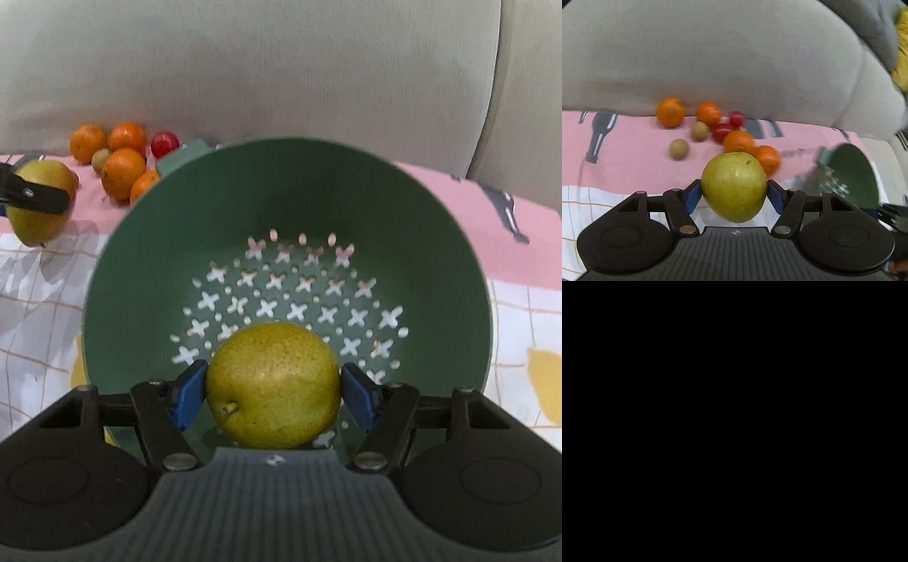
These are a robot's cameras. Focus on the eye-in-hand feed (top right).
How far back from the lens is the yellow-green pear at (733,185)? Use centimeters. 11.8 cm
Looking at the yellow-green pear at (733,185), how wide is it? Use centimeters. 5.6 cm
